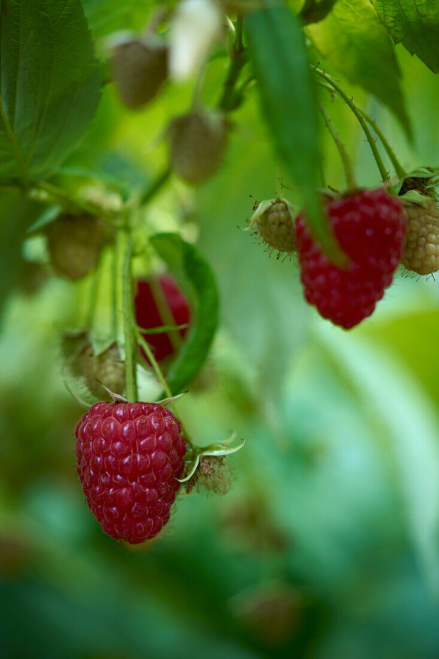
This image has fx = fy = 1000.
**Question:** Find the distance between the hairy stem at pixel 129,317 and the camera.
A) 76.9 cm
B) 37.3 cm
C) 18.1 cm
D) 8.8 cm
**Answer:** C)

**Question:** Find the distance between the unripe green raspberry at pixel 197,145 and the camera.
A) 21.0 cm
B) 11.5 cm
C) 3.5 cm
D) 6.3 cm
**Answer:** A)

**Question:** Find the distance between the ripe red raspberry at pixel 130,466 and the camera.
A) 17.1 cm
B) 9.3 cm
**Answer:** A)

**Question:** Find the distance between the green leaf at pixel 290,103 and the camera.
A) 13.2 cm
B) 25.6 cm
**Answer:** A)

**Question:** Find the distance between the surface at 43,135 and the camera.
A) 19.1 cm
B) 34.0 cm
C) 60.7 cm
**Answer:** A)

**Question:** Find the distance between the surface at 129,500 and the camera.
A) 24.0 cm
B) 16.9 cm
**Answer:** B)

